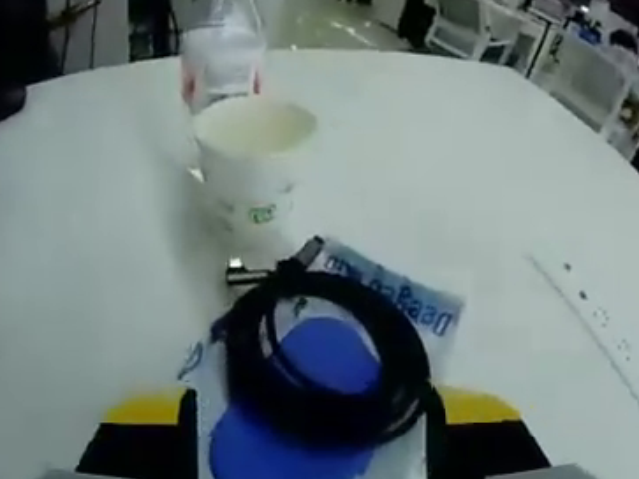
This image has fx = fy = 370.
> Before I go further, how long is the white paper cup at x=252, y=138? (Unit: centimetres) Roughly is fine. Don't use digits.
Nine centimetres.
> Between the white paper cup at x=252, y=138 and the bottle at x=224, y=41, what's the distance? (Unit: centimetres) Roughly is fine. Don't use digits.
Seven centimetres.
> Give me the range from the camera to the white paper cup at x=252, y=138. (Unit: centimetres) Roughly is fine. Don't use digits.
Twenty centimetres.
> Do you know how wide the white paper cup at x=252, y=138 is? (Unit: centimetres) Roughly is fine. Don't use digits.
Six centimetres.
